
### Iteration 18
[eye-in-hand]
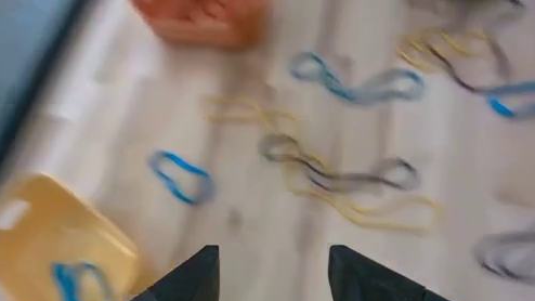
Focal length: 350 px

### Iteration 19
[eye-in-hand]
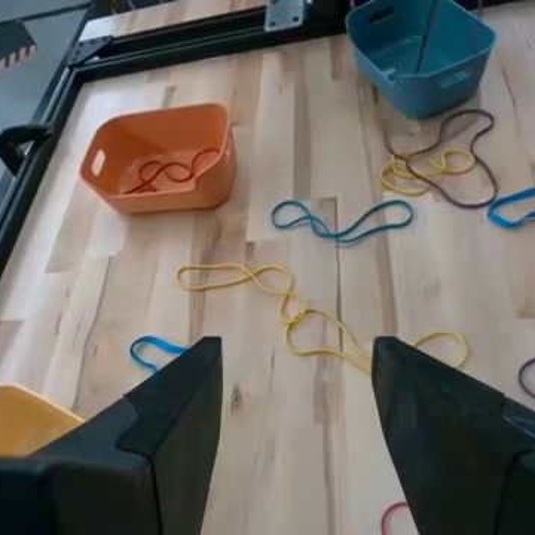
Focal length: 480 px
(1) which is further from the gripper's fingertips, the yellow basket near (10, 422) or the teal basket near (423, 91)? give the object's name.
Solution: teal basket
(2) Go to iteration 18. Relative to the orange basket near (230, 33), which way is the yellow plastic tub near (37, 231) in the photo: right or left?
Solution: left
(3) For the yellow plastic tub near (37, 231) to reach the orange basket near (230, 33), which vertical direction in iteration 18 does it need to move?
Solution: up
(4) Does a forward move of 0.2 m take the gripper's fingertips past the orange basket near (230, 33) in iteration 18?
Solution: no
